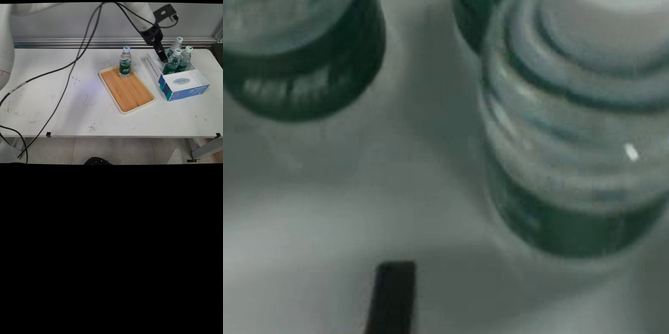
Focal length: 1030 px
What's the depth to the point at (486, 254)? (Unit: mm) 371 millimeters
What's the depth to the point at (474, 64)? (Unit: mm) 390 millimeters
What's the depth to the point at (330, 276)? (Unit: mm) 373 millimeters
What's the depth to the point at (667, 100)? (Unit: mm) 246 millimeters
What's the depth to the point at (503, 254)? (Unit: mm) 371 millimeters
